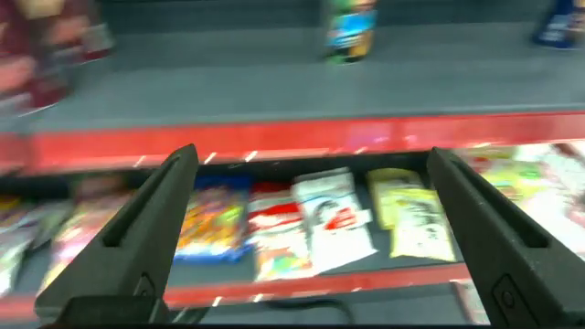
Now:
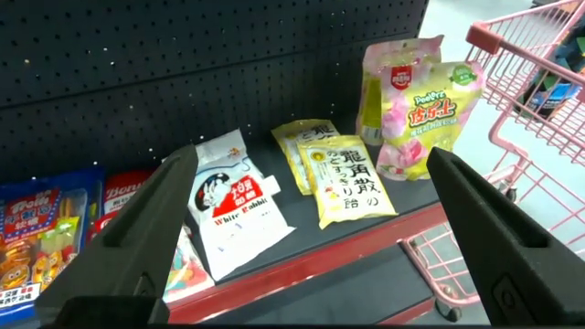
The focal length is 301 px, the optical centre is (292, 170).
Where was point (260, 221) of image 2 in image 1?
[352, 240]
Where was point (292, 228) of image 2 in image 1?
[375, 251]
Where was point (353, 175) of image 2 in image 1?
[425, 223]
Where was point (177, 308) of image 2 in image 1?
[293, 281]
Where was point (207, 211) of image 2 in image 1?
[320, 225]
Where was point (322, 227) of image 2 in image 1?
[392, 256]
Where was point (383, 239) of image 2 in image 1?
[438, 276]
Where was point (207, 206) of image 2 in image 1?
[320, 222]
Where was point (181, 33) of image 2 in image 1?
hidden
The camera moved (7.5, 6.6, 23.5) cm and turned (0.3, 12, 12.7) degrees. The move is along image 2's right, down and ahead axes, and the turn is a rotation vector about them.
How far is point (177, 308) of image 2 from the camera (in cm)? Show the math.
Match in image 1: (293, 281)
Lens distortion: small
Without the rotation = (293, 281) rotated by (-0.3, -12, -12.7) degrees = (255, 288)
Parallax in x = 255 - 177 = 78 px
Pixels from centre = 255 - 292 = -37 px
Depth = (focal length * move right - pixels from centre * move ahead) / parallax = (301 * 7.5 - (-37) * 23.5) / 78 = (2257.5 - (-869.5)) / 78 = 3127 / 78 = 40.1 cm
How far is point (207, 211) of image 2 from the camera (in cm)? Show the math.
Match in image 1: (320, 225)
Lens distortion: small
Without the rotation = (320, 225) rotated by (-0.3, -12, -12.7) degrees = (269, 226)
Parallax in x = 269 - 207 = 62 px
Pixels from centre = 269 - 292 = -23 px
Depth = (focal length * move right - pixels from centre * move ahead) / parallax = (301 * 7.5 - (-23) * 23.5) / 62 = (2257.5 - (-540.5)) / 62 = 2798 / 62 = 45.1 cm
